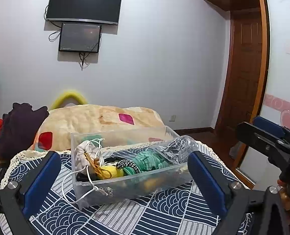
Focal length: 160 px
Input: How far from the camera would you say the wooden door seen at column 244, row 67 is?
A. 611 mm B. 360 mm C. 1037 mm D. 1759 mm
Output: D.
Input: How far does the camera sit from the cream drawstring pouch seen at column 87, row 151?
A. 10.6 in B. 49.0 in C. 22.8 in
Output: A.
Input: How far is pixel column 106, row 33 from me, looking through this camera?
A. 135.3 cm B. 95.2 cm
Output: A.
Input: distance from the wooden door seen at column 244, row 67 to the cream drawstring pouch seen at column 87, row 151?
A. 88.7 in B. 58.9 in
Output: A.
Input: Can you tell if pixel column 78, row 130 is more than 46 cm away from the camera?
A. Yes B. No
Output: A.
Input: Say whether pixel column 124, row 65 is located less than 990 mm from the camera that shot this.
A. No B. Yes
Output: A.
